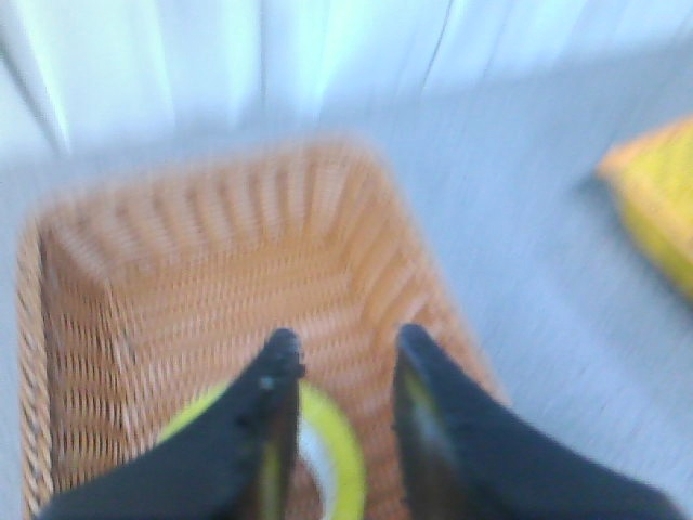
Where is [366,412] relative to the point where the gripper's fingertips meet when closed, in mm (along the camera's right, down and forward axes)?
(12, 75, 217)

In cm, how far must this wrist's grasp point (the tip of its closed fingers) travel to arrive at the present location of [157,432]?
24.0

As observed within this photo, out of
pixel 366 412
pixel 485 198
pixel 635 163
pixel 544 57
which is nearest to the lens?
pixel 366 412

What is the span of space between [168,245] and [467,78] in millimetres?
353

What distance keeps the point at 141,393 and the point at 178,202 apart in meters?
0.123

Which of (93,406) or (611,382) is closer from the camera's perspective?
(93,406)

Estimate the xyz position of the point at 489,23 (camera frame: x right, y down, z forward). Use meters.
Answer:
(0.134, -0.202, 0.506)

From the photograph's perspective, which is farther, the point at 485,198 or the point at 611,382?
the point at 485,198

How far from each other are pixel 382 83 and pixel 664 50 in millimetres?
357

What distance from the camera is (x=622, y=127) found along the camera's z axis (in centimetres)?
53.9

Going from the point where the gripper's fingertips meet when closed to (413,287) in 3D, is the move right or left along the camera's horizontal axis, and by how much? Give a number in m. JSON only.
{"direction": "right", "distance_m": 0.042}

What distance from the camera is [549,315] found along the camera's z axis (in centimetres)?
40.4

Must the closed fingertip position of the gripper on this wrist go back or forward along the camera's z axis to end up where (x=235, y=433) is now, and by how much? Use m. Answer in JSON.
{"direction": "back", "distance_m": 0.046}

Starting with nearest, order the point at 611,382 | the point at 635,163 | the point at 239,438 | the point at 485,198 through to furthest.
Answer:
the point at 239,438
the point at 611,382
the point at 635,163
the point at 485,198

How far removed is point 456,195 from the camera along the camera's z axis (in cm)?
46.5

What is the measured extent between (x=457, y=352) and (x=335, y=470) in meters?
0.097

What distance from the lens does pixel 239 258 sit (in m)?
0.385

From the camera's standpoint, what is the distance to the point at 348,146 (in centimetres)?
38.0

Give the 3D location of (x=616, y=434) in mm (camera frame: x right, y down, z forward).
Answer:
(178, 130, 356)

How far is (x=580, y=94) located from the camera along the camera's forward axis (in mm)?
563

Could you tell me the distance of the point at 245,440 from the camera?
6.8 cm

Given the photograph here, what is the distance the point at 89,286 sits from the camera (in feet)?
1.148

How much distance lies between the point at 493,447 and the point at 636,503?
0.058 ft

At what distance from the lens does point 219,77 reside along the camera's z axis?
45.3cm

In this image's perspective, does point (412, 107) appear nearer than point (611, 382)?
No

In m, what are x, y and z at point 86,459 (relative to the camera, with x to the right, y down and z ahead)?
(-0.135, 0.115, 0.279)

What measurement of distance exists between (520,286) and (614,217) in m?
0.124
